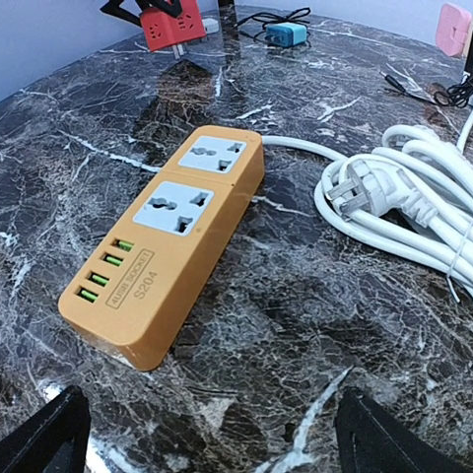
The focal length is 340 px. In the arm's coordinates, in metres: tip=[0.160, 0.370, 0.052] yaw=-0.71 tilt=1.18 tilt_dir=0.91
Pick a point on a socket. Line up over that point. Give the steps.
Socket: pixel (129, 300)
Where the gripper would land: (228, 431)
Error right in the image ≈ -0.039 m
Error up in the image ≈ 0.051 m
Image right, in the arm's axes = (cos(yaw), sin(yaw)) = (cos(-0.71), sin(-0.71)) = (0.758, -0.652)
Image up, in the arm's axes = (-sin(yaw), cos(yaw)) = (0.652, 0.758)
Move = error right × image right + error up × image up = -0.039 × (0.758, -0.652) + 0.051 × (0.652, 0.758) = (0.004, 0.064) m
Target = tip + move = (0.160, 0.370) + (0.004, 0.064) = (0.164, 0.434) m
Distance to move = √(0.004² + 0.064²) = 0.064 m
Lined up to begin with (within 0.02 m)? 0.064 ≥ 0.02, so no
